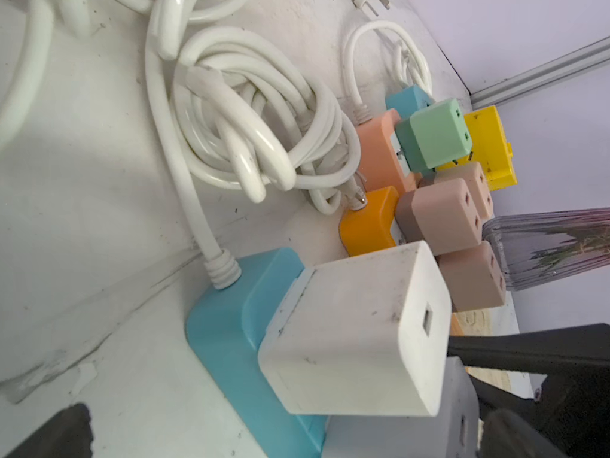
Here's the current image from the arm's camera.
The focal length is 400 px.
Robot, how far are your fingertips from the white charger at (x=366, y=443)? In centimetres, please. 7.4 cm
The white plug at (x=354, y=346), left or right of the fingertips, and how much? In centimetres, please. right: 2.0 cm
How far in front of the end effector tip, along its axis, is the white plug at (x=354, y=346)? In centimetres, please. 3.1 cm
